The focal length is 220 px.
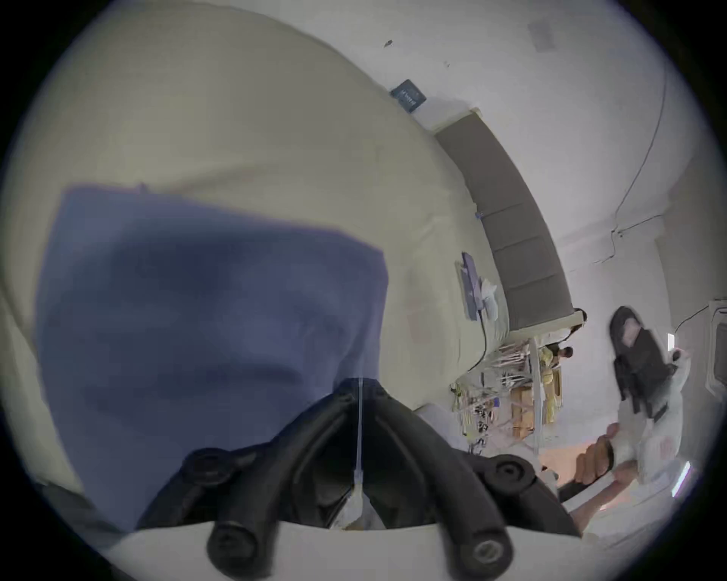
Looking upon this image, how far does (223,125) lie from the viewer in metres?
0.127

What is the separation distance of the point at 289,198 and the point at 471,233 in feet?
2.155

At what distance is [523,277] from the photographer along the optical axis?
0.686 m

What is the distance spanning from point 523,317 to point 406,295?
69.0 cm

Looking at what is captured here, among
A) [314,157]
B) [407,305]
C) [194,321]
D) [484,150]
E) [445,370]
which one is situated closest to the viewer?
[194,321]

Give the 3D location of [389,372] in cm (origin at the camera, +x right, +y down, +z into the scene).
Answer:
(2.9, 9.2, 23.2)

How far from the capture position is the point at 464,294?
18.34 inches

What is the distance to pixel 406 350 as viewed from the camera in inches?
10.44

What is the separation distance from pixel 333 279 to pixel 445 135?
4.013 feet

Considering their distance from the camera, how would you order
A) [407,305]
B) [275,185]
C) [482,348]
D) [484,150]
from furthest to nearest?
[484,150]
[482,348]
[407,305]
[275,185]

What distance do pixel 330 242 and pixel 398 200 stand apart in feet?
0.646

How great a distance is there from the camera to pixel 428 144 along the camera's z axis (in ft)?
2.284

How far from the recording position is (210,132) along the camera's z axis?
117 millimetres

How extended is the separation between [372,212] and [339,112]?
0.680 feet

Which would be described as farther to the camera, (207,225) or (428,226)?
(428,226)

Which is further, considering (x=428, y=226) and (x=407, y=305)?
(x=428, y=226)

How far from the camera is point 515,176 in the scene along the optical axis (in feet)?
2.275

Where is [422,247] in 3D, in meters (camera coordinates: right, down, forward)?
(0.103, -0.076, 0.360)

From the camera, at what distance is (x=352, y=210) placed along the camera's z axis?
0.241 metres

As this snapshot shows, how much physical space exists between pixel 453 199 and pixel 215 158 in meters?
0.678

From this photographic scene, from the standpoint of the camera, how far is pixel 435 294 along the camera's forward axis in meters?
0.356

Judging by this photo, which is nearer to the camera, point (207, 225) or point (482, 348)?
point (207, 225)

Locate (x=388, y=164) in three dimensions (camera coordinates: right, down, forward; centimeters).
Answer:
(4.5, -23.6, 35.2)
